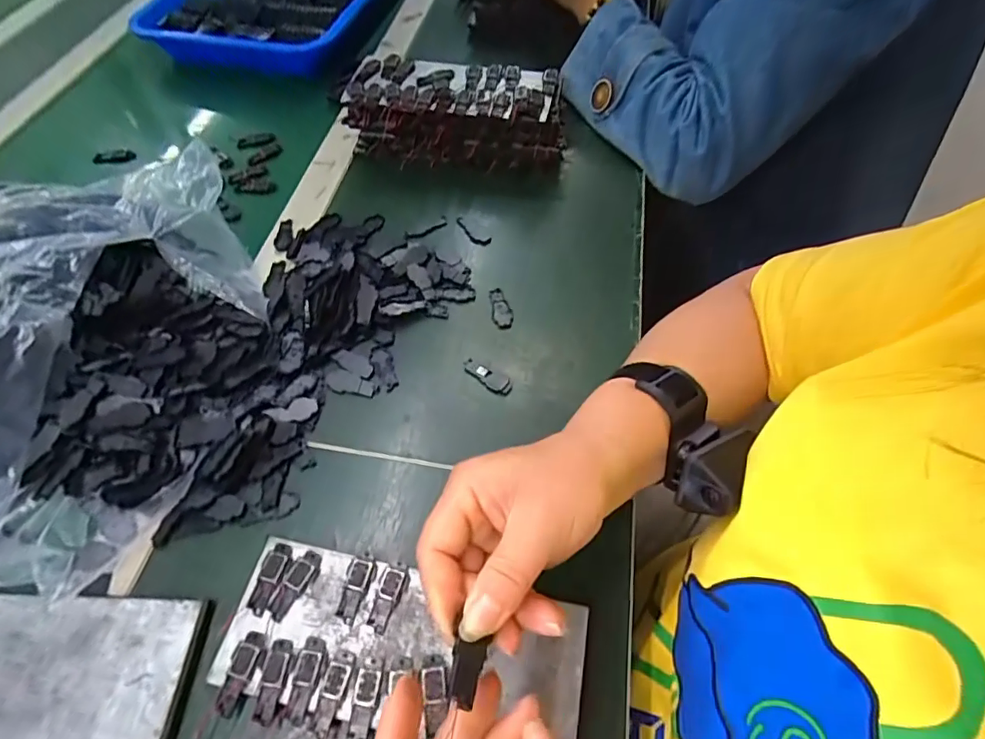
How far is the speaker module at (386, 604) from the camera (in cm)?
29.5
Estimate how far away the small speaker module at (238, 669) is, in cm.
27.6
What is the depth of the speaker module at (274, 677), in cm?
27.2
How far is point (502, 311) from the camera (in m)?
0.408
